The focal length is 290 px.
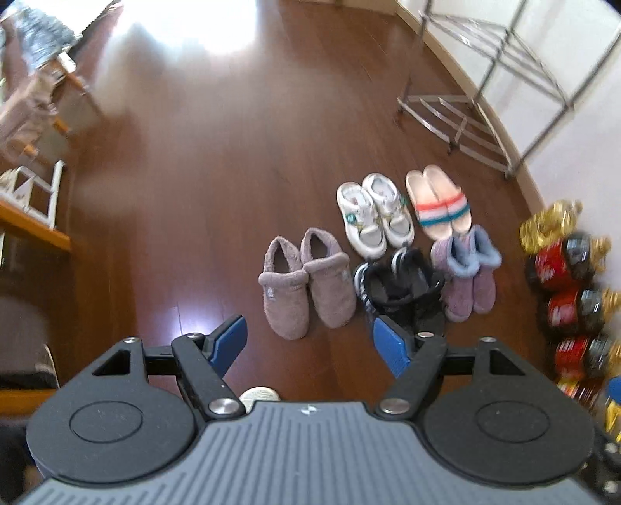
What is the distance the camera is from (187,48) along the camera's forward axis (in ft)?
3.823

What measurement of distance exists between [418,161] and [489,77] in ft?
1.589

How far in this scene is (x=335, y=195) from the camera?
2.938ft

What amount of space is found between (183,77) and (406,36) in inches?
44.40

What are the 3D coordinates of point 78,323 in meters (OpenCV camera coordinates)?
(-0.884, 0.258, 0.819)

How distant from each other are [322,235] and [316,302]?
18.0cm

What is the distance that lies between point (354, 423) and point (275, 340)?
0.774m

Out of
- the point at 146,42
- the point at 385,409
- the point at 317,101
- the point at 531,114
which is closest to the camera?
the point at 385,409

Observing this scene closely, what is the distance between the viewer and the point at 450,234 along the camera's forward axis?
2.726 ft

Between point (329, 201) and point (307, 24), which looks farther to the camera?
point (307, 24)

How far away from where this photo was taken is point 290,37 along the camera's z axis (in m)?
1.131

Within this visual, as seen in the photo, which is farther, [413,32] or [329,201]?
[413,32]

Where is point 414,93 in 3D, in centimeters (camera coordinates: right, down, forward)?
(41.6, -66.1, 100.9)

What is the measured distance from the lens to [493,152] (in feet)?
3.028

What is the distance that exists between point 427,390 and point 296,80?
1.228 metres

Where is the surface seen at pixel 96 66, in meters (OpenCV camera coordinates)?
(-1.468, -1.283, 1.245)

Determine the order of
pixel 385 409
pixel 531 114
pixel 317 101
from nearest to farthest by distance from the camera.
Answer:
pixel 385 409 < pixel 531 114 < pixel 317 101

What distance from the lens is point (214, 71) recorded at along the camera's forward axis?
1.086 meters

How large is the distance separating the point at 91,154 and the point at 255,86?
2.730 ft

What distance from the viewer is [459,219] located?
834mm

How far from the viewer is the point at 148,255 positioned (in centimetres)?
87.4

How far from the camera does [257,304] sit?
0.821 meters
